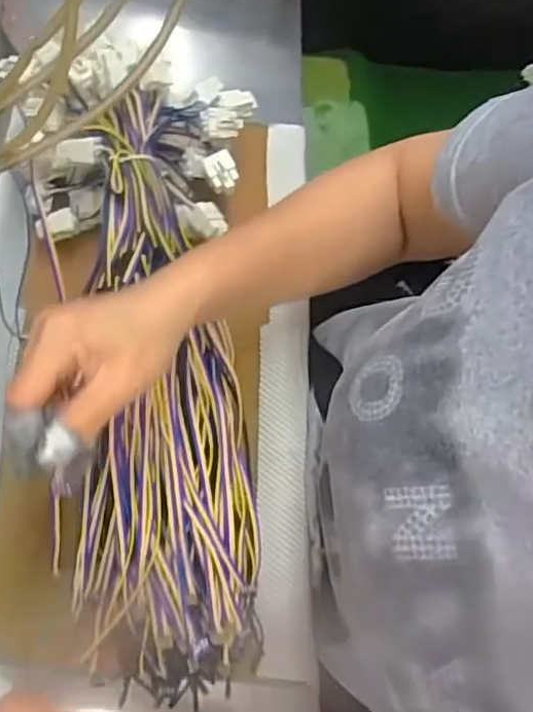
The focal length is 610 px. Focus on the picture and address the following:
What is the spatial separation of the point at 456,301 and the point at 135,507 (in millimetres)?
227

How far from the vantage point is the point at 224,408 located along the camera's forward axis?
0.435 m

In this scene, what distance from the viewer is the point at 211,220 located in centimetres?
46.8

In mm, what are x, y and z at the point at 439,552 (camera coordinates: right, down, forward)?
(63, 77, 264)

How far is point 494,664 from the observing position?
0.798ft

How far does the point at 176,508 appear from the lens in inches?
15.67

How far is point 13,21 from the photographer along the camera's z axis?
59.9 cm

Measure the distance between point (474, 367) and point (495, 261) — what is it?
4.6 cm

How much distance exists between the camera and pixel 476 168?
34.9 centimetres

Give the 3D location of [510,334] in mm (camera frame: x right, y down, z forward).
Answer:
(88, -9, 258)

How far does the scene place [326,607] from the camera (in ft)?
1.447

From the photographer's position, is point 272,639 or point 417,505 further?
point 272,639

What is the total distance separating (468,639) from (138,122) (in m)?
0.375

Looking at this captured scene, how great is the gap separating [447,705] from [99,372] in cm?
19.4

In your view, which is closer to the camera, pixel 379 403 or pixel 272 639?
pixel 379 403

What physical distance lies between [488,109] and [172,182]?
0.234 metres

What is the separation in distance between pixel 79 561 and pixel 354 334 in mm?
276

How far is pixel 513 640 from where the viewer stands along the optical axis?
0.241 meters

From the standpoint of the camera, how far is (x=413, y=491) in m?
0.276

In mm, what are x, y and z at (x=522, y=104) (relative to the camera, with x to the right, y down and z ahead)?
(119, -127, 330)
